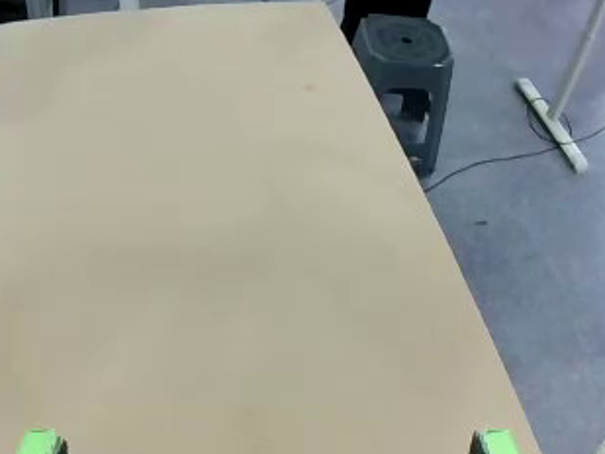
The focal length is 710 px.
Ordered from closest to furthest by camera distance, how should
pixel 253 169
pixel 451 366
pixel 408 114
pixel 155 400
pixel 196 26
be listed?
pixel 155 400 → pixel 451 366 → pixel 253 169 → pixel 196 26 → pixel 408 114

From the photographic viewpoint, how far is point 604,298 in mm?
2059

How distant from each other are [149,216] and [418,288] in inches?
13.56

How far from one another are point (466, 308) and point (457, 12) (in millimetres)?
2466

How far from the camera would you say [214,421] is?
710 millimetres

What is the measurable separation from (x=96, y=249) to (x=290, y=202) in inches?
10.09

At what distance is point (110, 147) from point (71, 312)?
0.274 meters

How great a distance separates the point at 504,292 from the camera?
6.660 feet

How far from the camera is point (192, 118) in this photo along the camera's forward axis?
1.007 metres

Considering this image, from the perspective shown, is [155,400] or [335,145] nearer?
[155,400]

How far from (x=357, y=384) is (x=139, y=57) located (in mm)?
635

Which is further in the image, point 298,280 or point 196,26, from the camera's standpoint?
point 196,26

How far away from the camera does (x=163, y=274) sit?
823 mm

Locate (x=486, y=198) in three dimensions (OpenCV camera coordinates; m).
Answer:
(0.601, -0.095, 2.271)

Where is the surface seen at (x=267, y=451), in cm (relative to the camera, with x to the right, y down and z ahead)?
(-3.4, 22.7, 69.7)

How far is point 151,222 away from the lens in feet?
2.860

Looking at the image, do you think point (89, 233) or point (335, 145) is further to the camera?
point (335, 145)

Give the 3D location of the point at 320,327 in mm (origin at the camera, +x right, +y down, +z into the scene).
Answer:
(21, 114, 803)

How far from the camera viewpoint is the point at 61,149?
936mm

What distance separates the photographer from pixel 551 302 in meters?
2.024

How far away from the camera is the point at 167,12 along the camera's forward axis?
117.6cm

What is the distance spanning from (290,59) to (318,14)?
0.523 ft

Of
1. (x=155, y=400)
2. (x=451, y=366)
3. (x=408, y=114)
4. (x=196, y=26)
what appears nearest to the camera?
(x=155, y=400)
